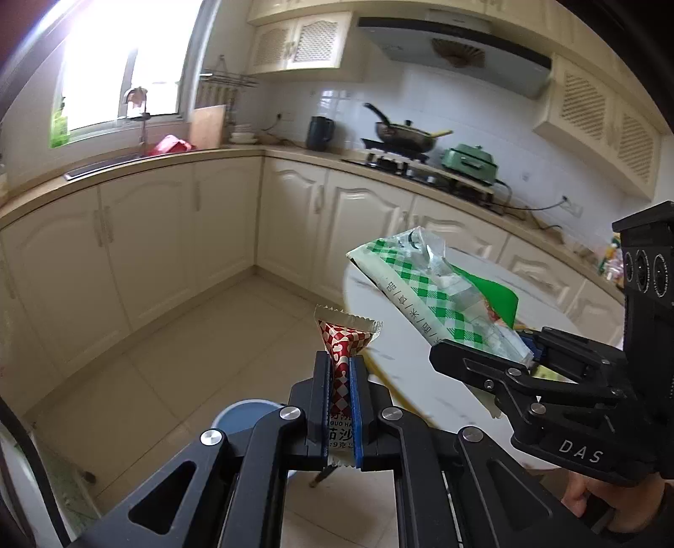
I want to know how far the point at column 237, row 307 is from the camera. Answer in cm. 146.3 cm, roughly.
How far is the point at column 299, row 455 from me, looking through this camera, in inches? Somewhere near 2.6 in.
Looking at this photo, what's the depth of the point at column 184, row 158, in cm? About 88.0 cm.
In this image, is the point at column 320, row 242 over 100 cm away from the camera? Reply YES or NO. YES
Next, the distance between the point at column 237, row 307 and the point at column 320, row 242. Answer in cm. It's about 59.3 cm.
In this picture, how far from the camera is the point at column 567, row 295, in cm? Its depth is about 87.3 cm.
